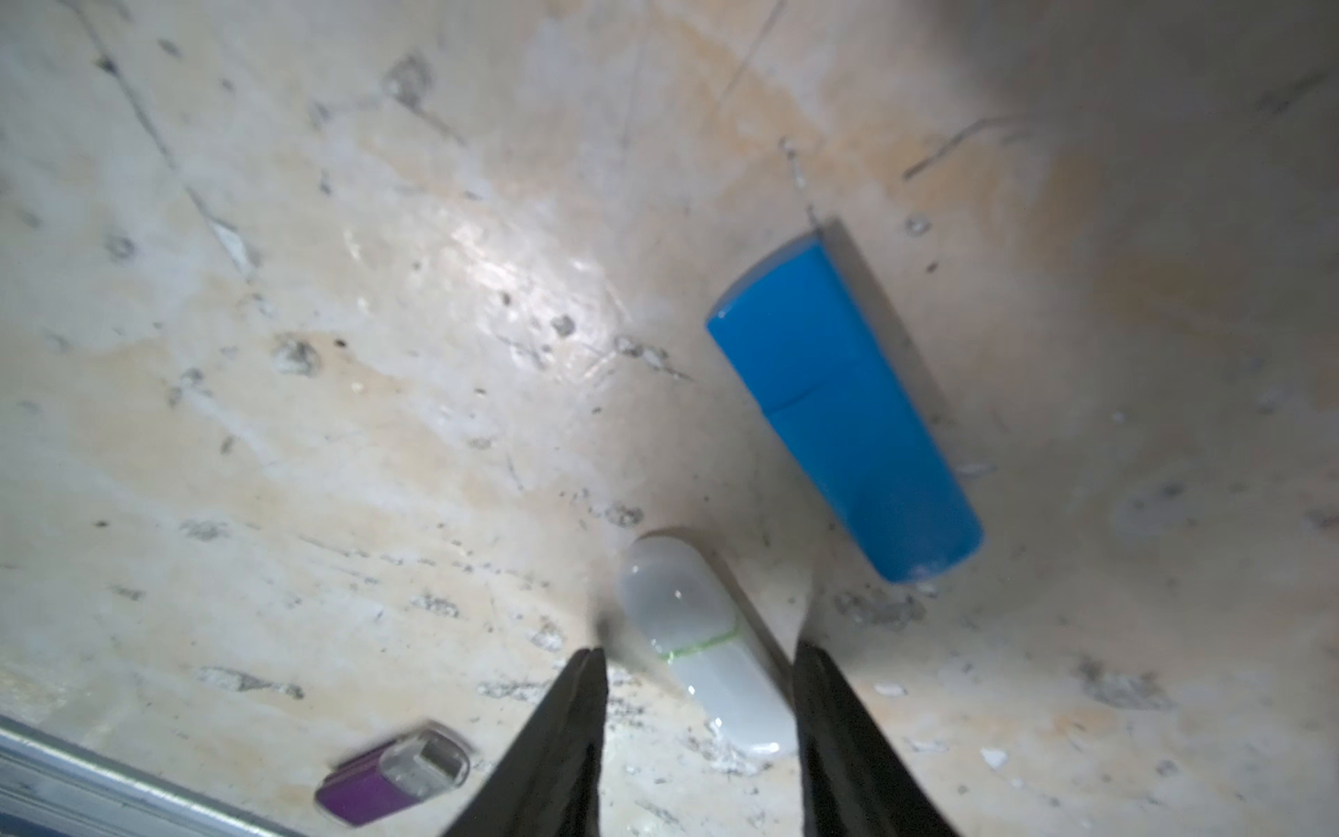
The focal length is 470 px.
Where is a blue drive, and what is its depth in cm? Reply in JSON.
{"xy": [825, 408], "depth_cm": 6.1}
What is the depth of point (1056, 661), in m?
0.091
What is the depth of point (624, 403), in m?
0.072
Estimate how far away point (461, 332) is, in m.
0.068
